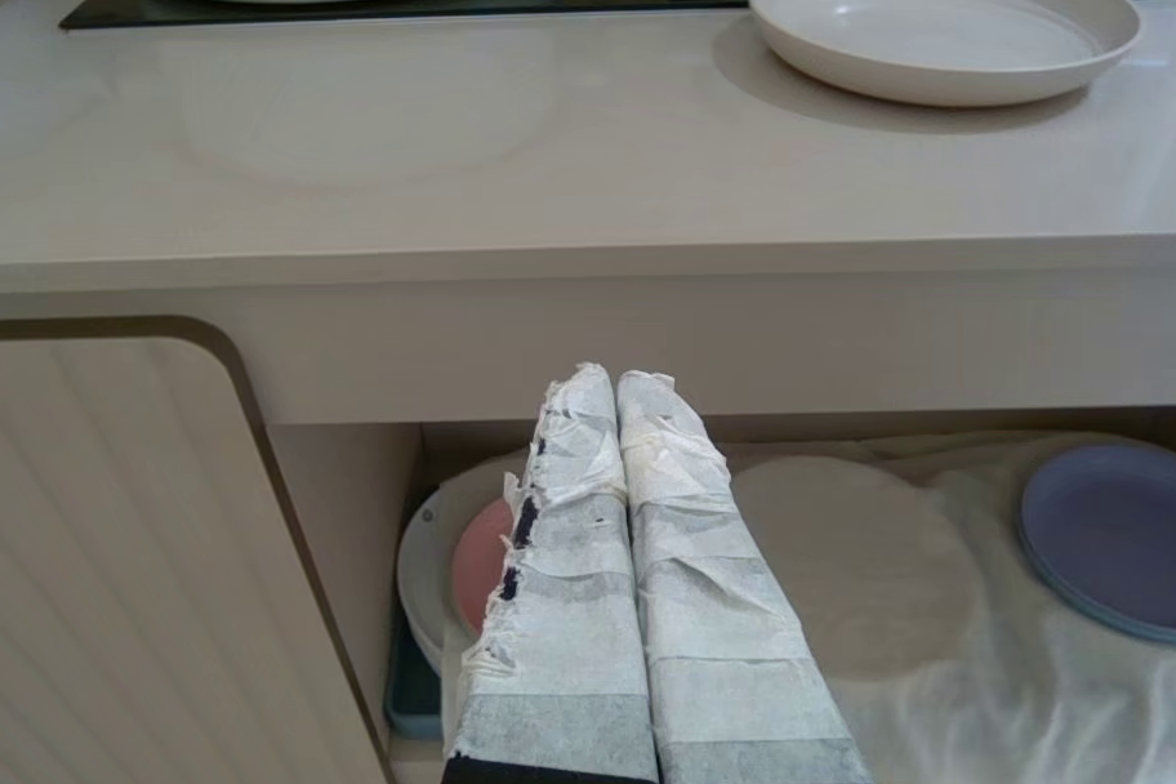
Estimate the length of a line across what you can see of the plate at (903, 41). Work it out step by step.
Physical size ≈ 18.6 cm
Edge pixels: (766, 41), (1135, 41)
Apparent size = 1135 − 766 = 369 px
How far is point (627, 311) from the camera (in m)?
0.368
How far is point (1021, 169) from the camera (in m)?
0.380
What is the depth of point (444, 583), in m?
0.724
